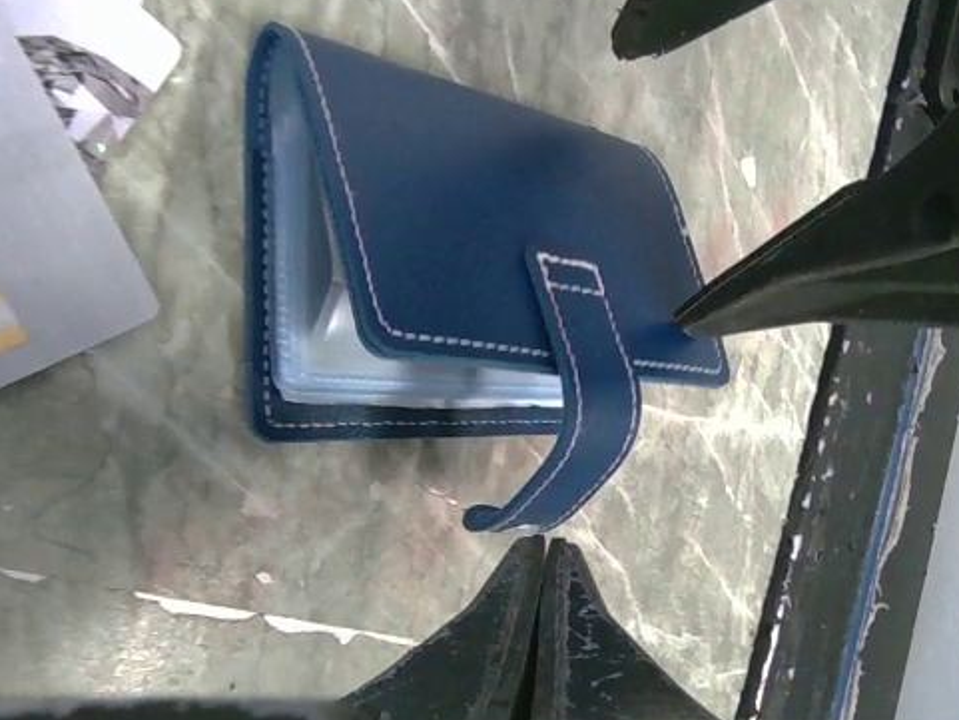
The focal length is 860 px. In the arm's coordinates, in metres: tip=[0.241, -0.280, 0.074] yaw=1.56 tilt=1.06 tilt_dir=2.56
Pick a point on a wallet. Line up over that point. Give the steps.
Wallet: at (473, 268)
Going straight down, the gripper lands at: (358, 518)
Error right in the picture ≈ 0.000 m
Error up in the picture ≈ 0.052 m
Picture right, in the arm's axes = (cos(yaw), sin(yaw)) = (cos(1.56), sin(1.56)) = (0.011, 1.000)
Picture up, in the arm's axes = (-sin(yaw), cos(yaw)) = (-1.000, 0.011)
Move = error right · picture right + error up · picture up = 0.000 · (0.011, 1.000) + 0.052 · (-1.000, 0.011) = (-0.052, 0.001) m
New position = tip + move = (0.241, -0.280) + (-0.052, 0.001) = (0.189, -0.279) m
Distance to move = √((-0.052)² + 0.001²) = 0.052 m
Lined up to begin with (within 0.02 m)? 0.052 ≥ 0.02, so no
